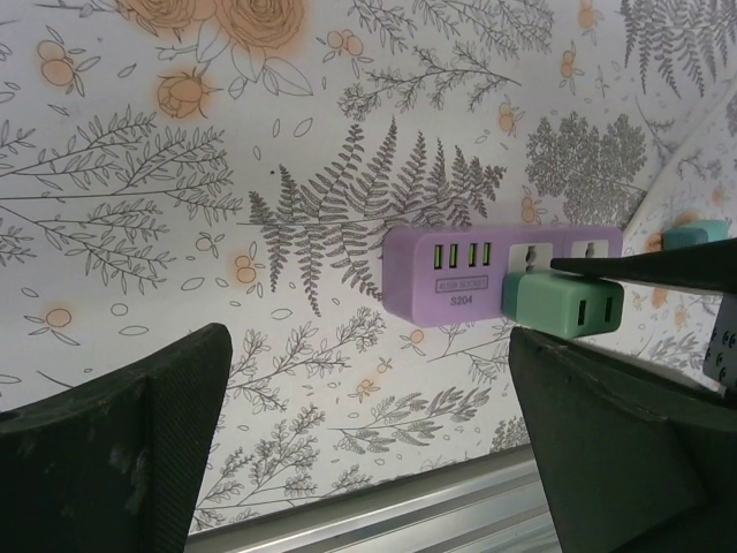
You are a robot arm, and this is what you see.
nearer of the plug at pixel [563, 307] and pixel [614, 24]: The plug at pixel [563, 307]
the strip at pixel [462, 277] distance from viewpoint: 24 cm
pixel [544, 45] to the strip at pixel [462, 277] straight line: 16 cm
distance camera to pixel [544, 45]: 28 cm
straight-line distance the plug at pixel [563, 307] to pixel [547, 73]: 16 cm
